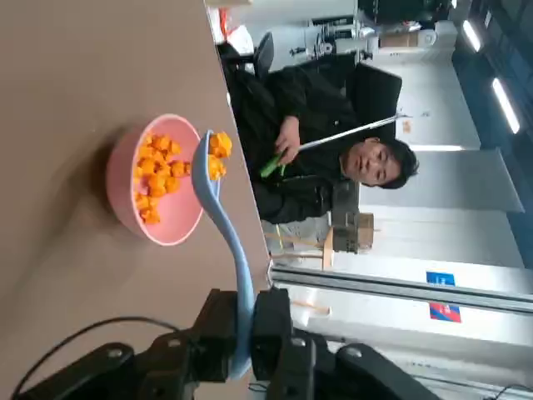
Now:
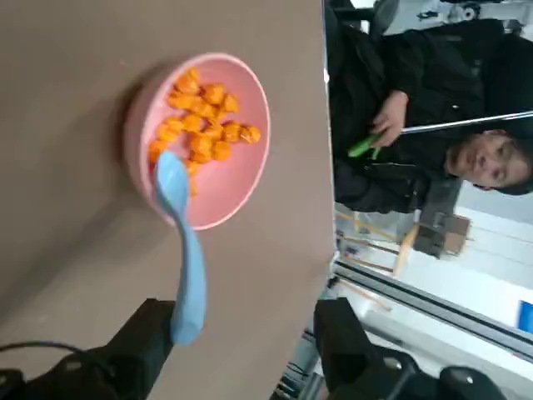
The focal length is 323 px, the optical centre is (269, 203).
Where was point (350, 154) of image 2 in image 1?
[262, 174]
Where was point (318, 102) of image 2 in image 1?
[231, 136]
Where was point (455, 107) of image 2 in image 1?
[336, 122]
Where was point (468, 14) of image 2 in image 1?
[328, 48]
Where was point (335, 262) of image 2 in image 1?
[271, 269]
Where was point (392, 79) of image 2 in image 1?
[282, 107]
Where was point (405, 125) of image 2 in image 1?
[301, 142]
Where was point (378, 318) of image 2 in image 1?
[321, 324]
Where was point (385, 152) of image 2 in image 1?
[290, 168]
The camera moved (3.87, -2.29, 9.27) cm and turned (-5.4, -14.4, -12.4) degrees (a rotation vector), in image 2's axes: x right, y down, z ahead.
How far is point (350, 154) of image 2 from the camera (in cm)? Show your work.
Match in image 1: (262, 174)
Lens distortion: small
Corrected for the turn = (262, 174) rotated by (5.4, 14.4, 12.4) degrees = (355, 150)
Parallax in x = 355 − 350 = 5 px, too small to triangulate
Estimated depth ≈ 97.2 cm
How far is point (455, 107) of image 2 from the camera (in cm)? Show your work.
Match in image 1: (336, 122)
Lens distortion: small
Corrected for the turn = (336, 122) rotated by (5.4, 14.4, 12.4) degrees = (452, 107)
Parallax in x = 452 − 455 = -3 px, too small to triangulate
Estimated depth ≈ 98.9 cm
